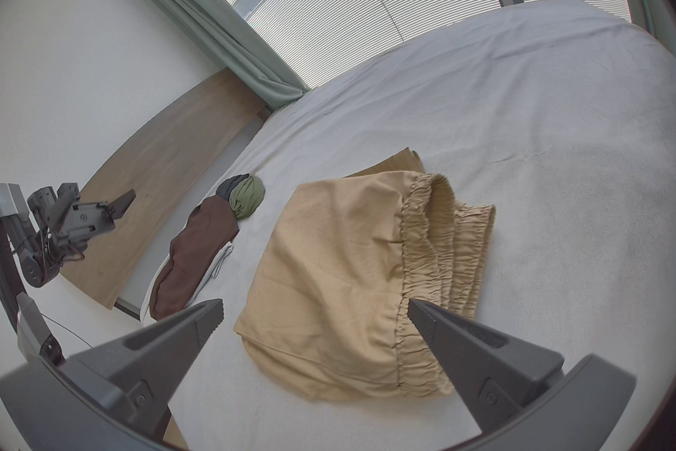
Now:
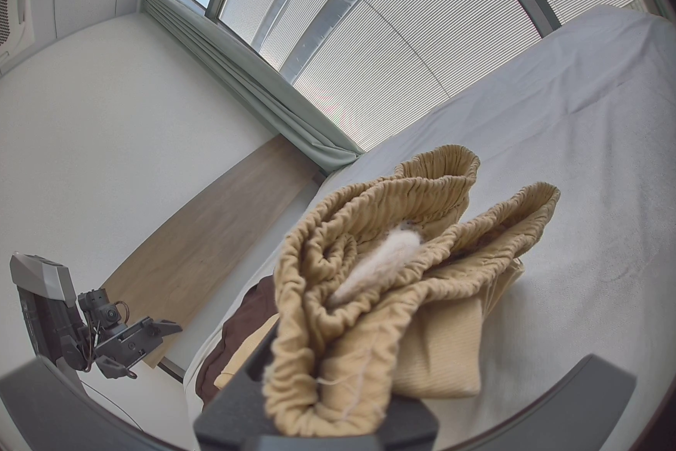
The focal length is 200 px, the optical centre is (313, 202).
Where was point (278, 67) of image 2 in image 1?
[232, 1]
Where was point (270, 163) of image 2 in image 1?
[215, 97]
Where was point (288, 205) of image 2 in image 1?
[232, 139]
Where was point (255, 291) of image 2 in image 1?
[198, 210]
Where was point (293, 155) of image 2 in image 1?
[240, 90]
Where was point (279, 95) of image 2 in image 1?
[229, 27]
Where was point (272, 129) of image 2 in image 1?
[219, 63]
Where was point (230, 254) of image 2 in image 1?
[175, 186]
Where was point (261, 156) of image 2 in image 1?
[206, 89]
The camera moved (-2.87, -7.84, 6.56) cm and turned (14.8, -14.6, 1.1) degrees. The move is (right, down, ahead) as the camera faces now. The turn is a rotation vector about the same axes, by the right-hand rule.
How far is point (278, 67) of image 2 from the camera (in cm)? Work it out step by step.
In image 1: (232, 1)
Lens distortion: too large to triangulate
Depth ≈ 117.8 cm
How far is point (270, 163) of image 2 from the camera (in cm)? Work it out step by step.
In image 1: (215, 97)
Lens distortion: too large to triangulate
Depth ≈ 125.7 cm
